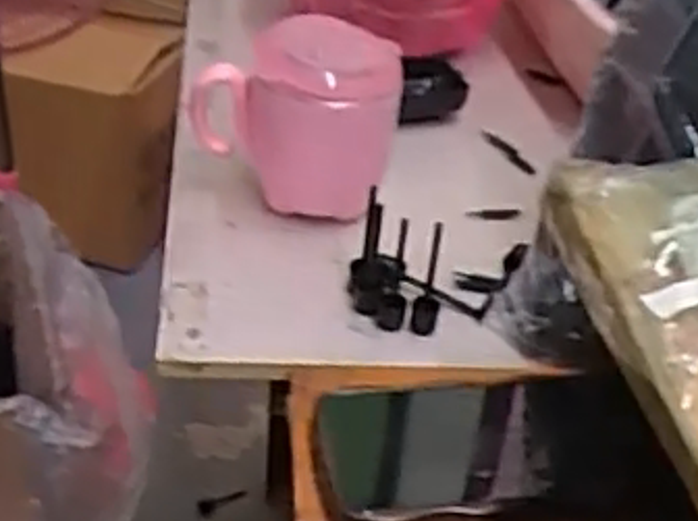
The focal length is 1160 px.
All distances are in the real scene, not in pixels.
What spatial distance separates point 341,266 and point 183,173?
0.127 metres

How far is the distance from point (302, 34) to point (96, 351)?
24.03 inches

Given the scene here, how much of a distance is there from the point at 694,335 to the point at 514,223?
306 mm

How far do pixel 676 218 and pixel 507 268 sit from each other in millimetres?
226

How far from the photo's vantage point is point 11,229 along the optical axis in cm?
110.3

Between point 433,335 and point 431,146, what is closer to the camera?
point 433,335

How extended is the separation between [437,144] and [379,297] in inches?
7.19

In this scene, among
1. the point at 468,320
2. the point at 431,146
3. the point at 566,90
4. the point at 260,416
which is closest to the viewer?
the point at 468,320

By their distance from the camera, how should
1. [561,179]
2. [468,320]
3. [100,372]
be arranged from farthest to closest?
1. [100,372]
2. [468,320]
3. [561,179]

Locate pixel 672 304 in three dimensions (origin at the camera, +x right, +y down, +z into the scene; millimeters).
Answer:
(106, 14, 380)

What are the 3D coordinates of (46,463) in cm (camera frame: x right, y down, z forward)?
(-24.3, 16.4, 93.5)

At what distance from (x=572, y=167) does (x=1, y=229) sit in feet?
2.592

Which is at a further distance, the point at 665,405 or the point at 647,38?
the point at 647,38

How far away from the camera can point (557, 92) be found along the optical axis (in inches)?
32.60

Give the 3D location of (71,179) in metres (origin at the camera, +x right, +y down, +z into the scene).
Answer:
(-0.409, -0.119, 1.718)

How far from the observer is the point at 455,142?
2.459ft

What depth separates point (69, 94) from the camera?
5.335 ft

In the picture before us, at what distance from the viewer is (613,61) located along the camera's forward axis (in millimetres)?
544

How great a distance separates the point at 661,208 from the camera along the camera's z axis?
1.362ft

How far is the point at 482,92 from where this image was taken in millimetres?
863

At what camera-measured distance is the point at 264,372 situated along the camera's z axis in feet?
1.862

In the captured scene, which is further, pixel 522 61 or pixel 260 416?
pixel 260 416

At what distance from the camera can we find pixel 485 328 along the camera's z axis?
0.594 metres
